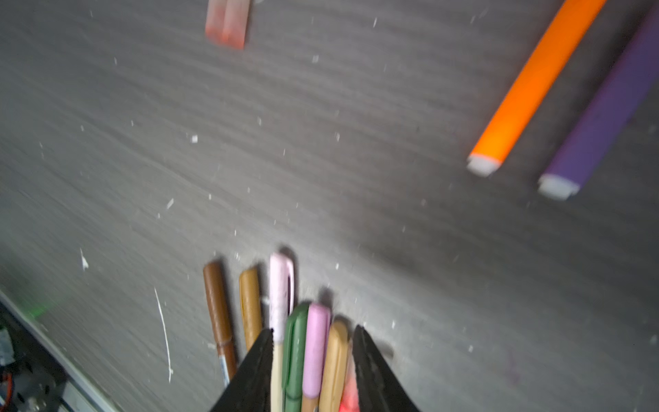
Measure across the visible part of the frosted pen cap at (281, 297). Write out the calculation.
Actual span ~ 5.9 cm
Edges: (281, 254), (281, 342)
Span in pixels = 342 - 254 = 88 px
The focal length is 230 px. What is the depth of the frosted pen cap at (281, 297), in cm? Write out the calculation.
Distance = focal length * actual span / span in pixels = 230 * 5.9 / 88 = 15.4 cm
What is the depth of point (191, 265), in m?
0.198
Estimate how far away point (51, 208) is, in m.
0.250
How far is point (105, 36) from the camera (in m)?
0.218
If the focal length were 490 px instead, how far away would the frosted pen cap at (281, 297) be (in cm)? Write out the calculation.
Distance = focal length * actual span / span in pixels = 490 * 5.9 / 88 = 32.9 cm
